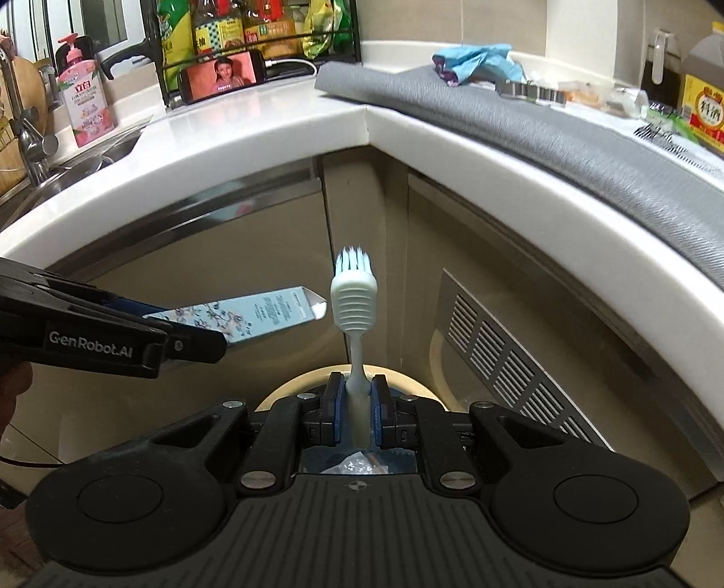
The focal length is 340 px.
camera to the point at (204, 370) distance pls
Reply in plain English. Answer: Estimated at 40.6 centimetres.
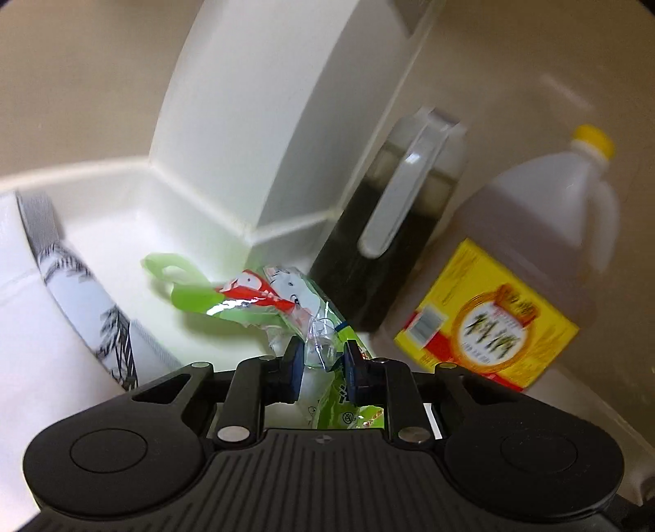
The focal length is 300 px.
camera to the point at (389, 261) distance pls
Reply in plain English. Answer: Estimated at 22.0 centimetres.
